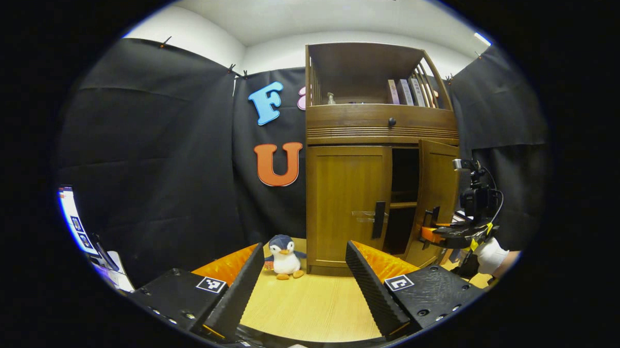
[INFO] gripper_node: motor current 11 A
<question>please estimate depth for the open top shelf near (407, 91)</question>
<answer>about 58.4 cm</answer>
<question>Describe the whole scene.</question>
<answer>A brown wooden cabinet with one door open stands on a light wood-coloured surface, with books on its open top shelf. A penguin plush sits to its left, below large colourful letters on a black backdrop. Black and orange gripper jaws reach in from the bottom, and another device is at the right.</answer>
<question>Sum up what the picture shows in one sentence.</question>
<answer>A wide-angle view past two gripper jaws shows a wooden cabinet with an open door, a penguin plush and large letters on a black backdrop.</answer>
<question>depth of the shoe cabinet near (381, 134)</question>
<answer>about 45.8 cm</answer>
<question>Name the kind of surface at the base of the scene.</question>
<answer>It is a light wood-coloured surface.</answer>
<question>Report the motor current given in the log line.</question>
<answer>11 A</answer>
